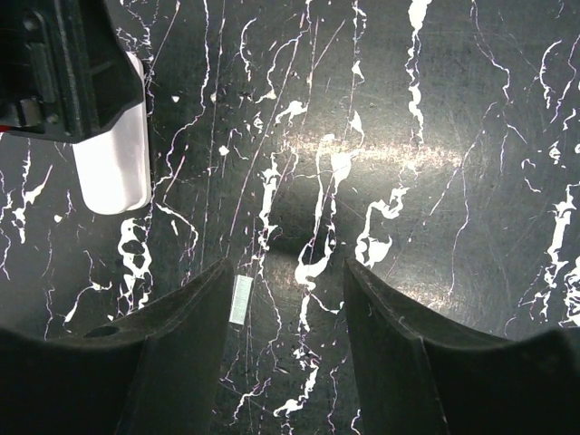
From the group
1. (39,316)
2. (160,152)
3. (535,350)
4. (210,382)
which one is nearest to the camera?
(535,350)

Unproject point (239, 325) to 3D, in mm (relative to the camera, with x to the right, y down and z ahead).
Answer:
(-37, 75, 256)

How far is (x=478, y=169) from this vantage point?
0.228m

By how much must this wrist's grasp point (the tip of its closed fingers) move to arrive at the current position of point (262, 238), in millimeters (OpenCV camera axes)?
(-18, -7, 98)

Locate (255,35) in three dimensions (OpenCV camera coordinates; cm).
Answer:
(-2.3, -12.2, 23.4)

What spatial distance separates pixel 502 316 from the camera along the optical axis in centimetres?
23.6

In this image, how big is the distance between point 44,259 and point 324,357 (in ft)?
0.727

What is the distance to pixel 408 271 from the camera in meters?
0.239

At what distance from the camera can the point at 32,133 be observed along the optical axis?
134 mm

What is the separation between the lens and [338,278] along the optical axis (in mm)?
245

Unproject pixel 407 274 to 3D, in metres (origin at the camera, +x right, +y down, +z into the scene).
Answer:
(0.079, 0.036, 0.240)

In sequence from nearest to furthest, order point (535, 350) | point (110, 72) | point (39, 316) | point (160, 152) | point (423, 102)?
1. point (535, 350)
2. point (110, 72)
3. point (423, 102)
4. point (160, 152)
5. point (39, 316)

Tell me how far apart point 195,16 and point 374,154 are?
0.151 m

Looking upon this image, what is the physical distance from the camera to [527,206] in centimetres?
22.7

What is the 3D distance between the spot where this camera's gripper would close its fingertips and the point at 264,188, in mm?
105

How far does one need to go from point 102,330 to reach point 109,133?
0.537 feet

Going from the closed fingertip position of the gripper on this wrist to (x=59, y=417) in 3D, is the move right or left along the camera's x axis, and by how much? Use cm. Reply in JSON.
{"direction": "left", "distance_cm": 2.8}

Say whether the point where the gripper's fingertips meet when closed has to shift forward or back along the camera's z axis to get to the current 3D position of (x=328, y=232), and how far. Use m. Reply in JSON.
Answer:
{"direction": "forward", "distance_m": 0.093}

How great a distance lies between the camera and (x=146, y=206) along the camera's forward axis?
0.832 feet

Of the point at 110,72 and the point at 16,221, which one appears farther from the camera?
the point at 16,221

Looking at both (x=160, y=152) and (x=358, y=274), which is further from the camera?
(x=160, y=152)

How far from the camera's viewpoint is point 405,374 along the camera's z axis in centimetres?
7.0

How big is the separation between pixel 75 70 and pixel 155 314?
0.095 meters

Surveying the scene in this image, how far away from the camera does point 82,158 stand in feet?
0.690

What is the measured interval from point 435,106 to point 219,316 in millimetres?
190

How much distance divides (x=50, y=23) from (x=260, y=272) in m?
0.178

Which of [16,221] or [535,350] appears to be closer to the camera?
[535,350]
